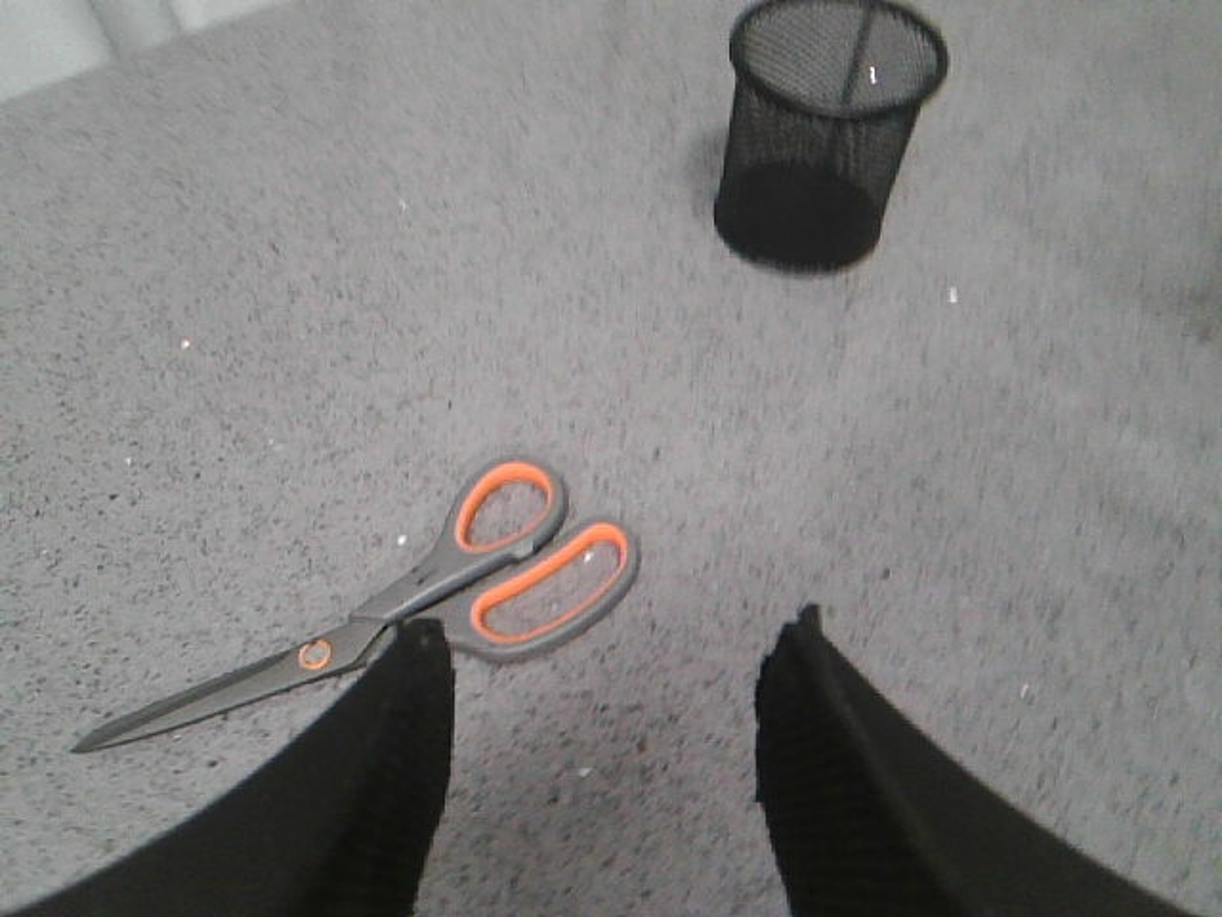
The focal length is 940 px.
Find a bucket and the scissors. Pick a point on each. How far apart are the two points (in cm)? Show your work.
Bucket: pixel (821, 119), depth ≈ 37.0 cm
Scissors: pixel (449, 583), depth ≈ 34.2 cm
Difference in the image plane ≈ 22.6 cm
Depth difference = 37.0 - 34.2 = 2.8 cm
Total distance = √(difference in the image plane² + depth difference²) = √(22.6² + 2.8²) = 22.8 cm
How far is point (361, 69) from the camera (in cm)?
52.3
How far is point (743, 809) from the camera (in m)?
0.310
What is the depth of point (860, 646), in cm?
34.2
